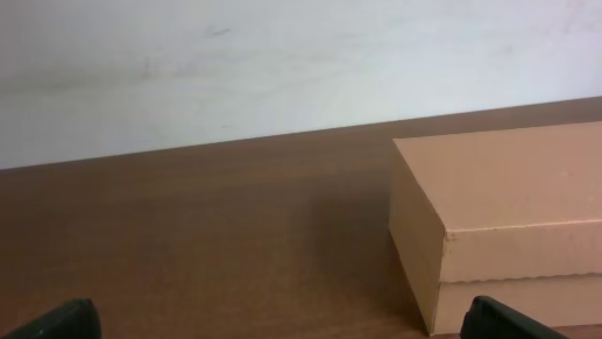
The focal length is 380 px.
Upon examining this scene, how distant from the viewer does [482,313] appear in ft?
0.286

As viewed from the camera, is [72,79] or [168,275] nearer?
[168,275]

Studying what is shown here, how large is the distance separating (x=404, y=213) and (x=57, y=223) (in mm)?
408

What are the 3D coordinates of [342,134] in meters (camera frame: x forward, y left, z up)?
(0.603, -0.066, 0.055)

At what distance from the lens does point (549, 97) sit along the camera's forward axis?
2.125 feet

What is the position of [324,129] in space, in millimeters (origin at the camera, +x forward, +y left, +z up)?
(629, -38, 65)

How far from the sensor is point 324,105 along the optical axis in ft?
2.012

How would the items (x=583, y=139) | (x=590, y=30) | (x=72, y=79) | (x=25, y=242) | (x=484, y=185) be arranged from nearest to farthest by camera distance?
(x=484, y=185), (x=583, y=139), (x=25, y=242), (x=72, y=79), (x=590, y=30)

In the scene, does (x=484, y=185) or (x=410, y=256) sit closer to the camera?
(x=484, y=185)

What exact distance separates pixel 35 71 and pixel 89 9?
127 mm

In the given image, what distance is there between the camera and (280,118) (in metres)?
0.616

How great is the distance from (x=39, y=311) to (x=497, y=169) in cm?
40.5

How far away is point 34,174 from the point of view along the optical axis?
0.579 metres

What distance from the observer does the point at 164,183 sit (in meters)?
0.515

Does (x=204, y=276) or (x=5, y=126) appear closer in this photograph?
(x=204, y=276)

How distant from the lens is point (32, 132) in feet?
1.914

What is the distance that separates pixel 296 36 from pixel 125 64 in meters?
0.255

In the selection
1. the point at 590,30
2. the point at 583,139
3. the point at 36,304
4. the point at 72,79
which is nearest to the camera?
the point at 583,139

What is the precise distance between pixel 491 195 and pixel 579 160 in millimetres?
86

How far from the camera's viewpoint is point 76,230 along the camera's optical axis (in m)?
0.434

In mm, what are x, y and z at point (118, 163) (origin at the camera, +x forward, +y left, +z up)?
(586, 288, 9)

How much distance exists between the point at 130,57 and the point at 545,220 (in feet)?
1.782

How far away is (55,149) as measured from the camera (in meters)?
0.601
